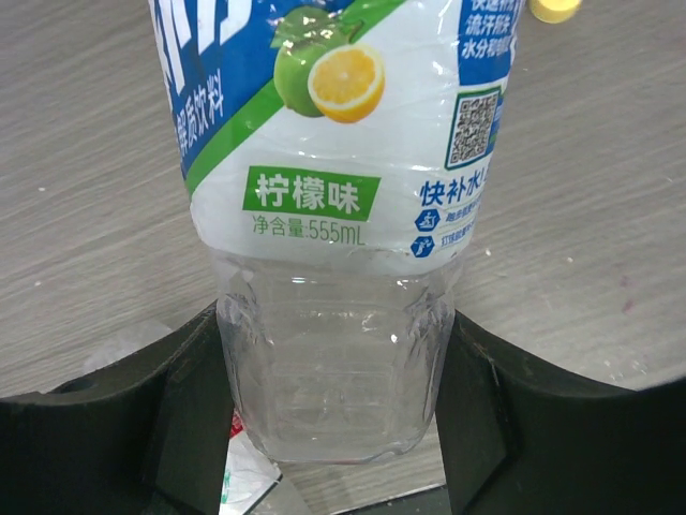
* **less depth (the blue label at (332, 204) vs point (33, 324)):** the blue label at (332, 204)
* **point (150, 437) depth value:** 3.0 inches
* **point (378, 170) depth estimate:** 2.9 inches
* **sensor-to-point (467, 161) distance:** 3.0 inches
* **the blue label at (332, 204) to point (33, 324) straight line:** 13.3 inches
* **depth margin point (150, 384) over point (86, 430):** 0.8 inches
